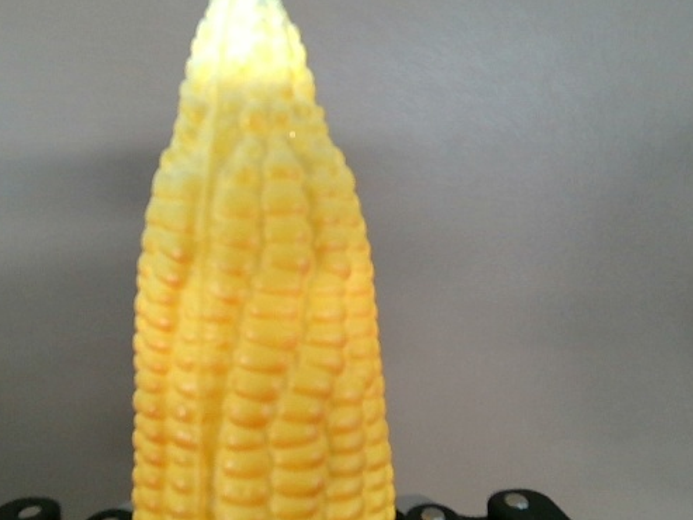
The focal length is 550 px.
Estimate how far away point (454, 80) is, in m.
0.270
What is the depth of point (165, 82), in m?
0.277
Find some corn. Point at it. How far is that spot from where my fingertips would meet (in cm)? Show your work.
Where the fingertips would meet: pixel (285, 464), depth ≈ 16.4 cm
Corn: pixel (263, 468), depth ≈ 9.3 cm
Forward = object depth - fingertip depth = 9.3 - 16.4 = -7.1 cm
Right of the fingertips ≈ 0.1 cm
Down from the fingertips ≈ -2.5 cm
Total distance = √(forward² + right² + down²) = √((-7.1)² + 0.1² + (-2.5)²) = 7.5 cm
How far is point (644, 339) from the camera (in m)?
0.297
